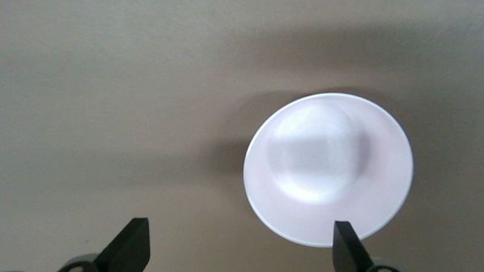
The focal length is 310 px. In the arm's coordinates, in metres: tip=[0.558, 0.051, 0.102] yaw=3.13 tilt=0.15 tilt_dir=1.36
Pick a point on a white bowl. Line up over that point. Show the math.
White bowl: at (328, 160)
Where the gripper would land: (250, 179)
Error right in the image ≈ 0.064 m
Error up in the image ≈ 0.004 m
Image right, in the arm's axes = (cos(yaw), sin(yaw)) = (cos(3.13), sin(3.13)) = (-1.000, 0.012)
Image up, in the arm's axes = (-sin(yaw), cos(yaw)) = (-0.012, -1.000)
Move = error right × image right + error up × image up = 0.064 × (-1.000, 0.012) + 0.004 × (-0.012, -1.000) = (-0.064, -0.003) m
Goal = tip + move = (0.558, 0.051) + (-0.064, -0.003) = (0.494, 0.048) m
Length of the move = √((-0.064)² + (-0.003)²) = 0.064 m
Lined up to begin with (within 0.02 m)? 0.064 ≥ 0.02, so no
